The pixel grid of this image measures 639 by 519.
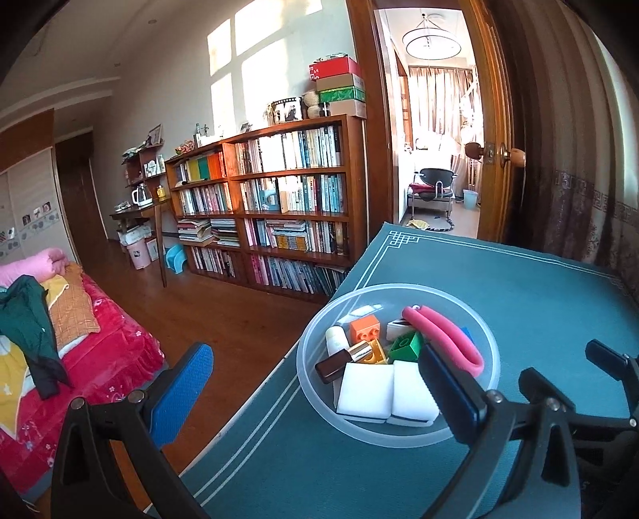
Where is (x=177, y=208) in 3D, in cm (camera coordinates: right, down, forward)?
(-117.9, -55.0, 182.7)

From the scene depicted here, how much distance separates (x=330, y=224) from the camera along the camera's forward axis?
52.26 inches

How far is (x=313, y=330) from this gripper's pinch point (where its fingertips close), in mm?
155

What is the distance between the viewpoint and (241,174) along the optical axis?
4.683 feet

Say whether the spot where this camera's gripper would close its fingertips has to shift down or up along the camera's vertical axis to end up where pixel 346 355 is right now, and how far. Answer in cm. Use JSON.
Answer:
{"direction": "down", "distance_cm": 4.9}

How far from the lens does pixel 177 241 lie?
213.0 cm

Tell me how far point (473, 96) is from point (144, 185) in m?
4.66

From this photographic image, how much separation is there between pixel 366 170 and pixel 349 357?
1211mm

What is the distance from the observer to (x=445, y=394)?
7.4 cm

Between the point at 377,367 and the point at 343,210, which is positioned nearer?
the point at 377,367

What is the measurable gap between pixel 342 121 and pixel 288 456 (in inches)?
45.73

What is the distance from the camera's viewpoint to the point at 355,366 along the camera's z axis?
0.708 ft

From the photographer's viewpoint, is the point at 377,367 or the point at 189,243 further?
the point at 189,243

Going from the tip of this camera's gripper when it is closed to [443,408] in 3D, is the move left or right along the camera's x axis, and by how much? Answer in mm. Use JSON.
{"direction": "right", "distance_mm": 49}

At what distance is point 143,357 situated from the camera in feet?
3.00

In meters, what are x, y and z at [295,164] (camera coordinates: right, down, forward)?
(-0.107, -0.592, 1.250)

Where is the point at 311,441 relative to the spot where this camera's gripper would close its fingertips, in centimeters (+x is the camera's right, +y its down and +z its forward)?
(-0.3, 12.3, 6.0)

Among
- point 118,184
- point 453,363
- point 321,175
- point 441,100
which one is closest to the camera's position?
point 453,363

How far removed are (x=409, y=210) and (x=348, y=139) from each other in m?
2.34

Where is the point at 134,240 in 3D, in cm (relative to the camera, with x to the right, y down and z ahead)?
(-204.4, -36.5, 222.9)

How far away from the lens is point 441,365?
0.08 m

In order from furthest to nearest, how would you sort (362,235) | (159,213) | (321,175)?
1. (159,213)
2. (362,235)
3. (321,175)

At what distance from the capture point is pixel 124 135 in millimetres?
2058

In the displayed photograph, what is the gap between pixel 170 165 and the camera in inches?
65.20

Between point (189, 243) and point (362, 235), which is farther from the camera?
point (189, 243)

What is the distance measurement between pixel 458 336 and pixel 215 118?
1.95m

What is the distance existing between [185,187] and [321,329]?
6.220 ft
